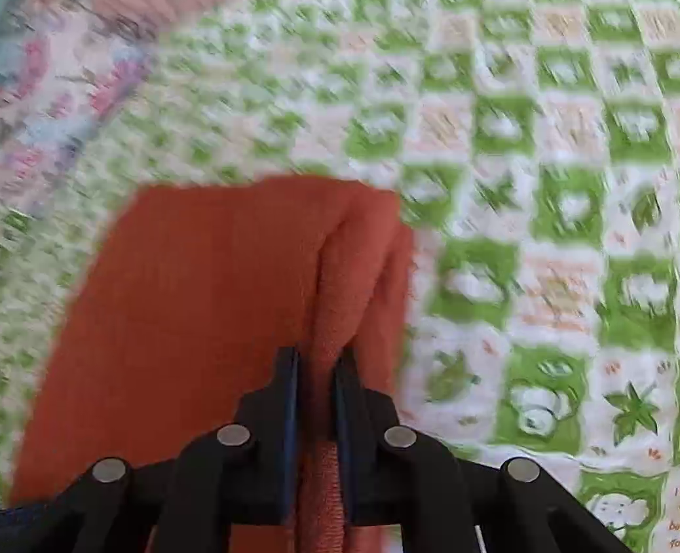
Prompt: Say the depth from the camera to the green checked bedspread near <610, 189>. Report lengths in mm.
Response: 169 mm

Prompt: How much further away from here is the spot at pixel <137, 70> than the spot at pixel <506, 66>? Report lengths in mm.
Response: 277 mm

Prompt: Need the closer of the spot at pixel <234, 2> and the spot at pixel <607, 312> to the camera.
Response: the spot at pixel <607, 312>

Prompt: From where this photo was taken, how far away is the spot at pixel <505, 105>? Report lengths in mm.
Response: 208 mm

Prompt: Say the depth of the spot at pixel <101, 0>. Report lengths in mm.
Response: 423 mm

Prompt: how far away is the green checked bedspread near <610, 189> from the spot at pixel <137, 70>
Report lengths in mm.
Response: 611 mm

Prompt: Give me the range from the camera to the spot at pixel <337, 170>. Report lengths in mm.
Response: 246 mm

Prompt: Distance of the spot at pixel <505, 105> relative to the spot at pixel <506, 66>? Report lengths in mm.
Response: 35 mm

